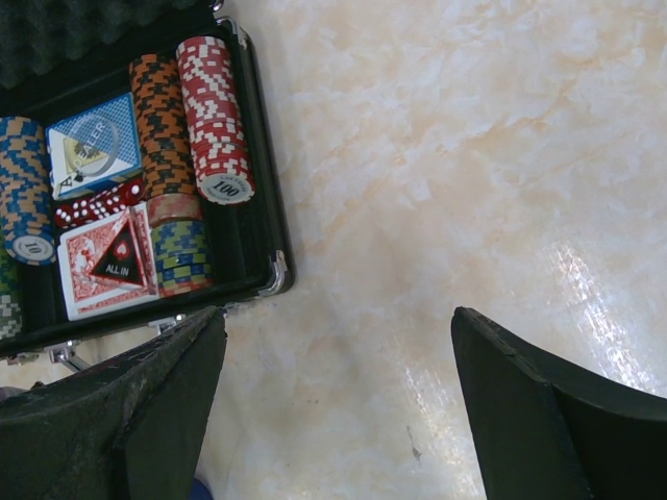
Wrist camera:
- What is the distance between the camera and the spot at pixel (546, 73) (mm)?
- It's 286 mm away.
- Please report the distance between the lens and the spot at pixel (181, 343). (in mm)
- Depth: 112 mm.
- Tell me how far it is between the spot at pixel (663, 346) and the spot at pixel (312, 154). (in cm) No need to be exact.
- Looks like 26 cm.
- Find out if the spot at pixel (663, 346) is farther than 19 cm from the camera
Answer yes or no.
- Yes.
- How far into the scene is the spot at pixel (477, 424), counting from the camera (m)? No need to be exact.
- I'd estimate 0.12 m.
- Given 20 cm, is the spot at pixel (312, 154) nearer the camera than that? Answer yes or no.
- No.
